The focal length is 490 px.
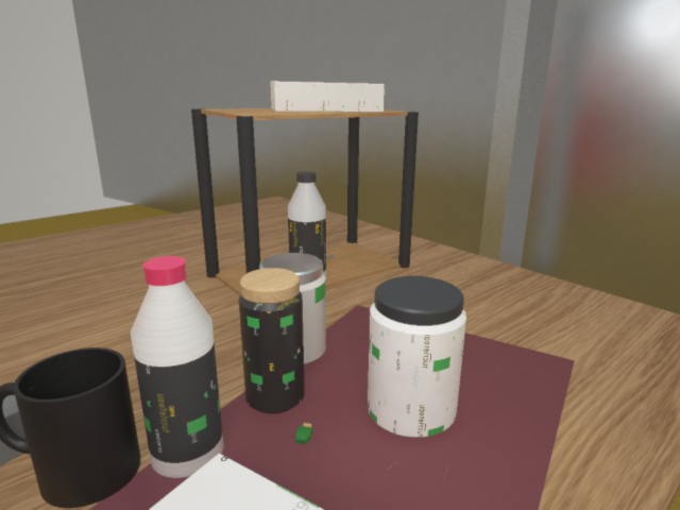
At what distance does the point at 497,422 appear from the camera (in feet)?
1.539

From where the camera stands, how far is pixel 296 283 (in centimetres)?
45.5

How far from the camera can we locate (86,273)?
841 millimetres

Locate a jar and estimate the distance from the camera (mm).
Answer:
(415, 355), 414 mm

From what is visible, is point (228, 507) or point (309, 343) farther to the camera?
point (309, 343)

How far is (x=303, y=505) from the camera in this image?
270 mm

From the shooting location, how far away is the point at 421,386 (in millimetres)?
424

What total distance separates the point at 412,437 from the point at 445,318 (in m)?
0.123

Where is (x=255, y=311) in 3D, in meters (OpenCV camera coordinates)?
(-0.076, 0.052, 0.443)

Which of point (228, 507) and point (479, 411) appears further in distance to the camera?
point (479, 411)

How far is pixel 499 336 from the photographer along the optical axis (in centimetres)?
63.5

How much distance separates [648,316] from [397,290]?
0.473m

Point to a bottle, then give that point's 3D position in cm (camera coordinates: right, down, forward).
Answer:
(307,219), at (-4.9, -5.4, 75.2)

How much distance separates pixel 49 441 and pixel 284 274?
22.2cm

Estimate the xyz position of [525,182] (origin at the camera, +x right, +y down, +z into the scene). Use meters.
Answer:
(0.833, -0.325, 2.137)

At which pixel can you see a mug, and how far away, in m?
[75,428], 0.362 m

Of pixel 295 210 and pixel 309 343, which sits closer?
pixel 309 343

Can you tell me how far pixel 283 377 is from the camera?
0.467m

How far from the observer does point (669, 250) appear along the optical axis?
234.3 cm

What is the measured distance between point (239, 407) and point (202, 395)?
0.353 feet
